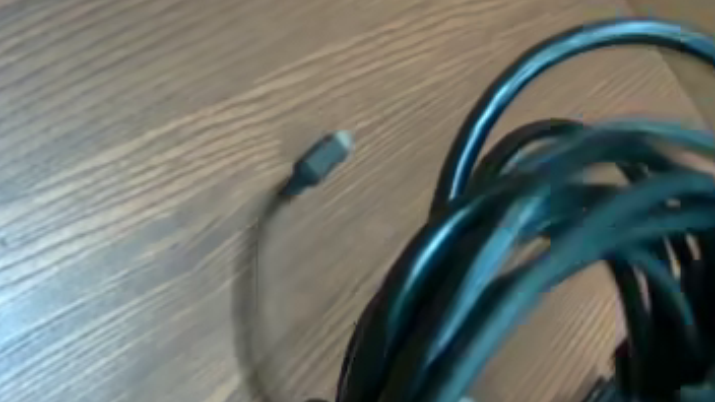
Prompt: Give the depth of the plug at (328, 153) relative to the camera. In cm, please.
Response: About 49.8 centimeters.

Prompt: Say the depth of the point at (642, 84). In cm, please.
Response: About 77.0 centimeters from the camera.

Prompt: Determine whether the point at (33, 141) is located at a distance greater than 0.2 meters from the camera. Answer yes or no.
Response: Yes

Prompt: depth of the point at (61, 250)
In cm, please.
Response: Looks like 39.8 centimeters.

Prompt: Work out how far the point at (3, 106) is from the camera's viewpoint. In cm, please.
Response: 40.8 centimeters.

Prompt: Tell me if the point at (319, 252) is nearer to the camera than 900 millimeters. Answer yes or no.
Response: Yes

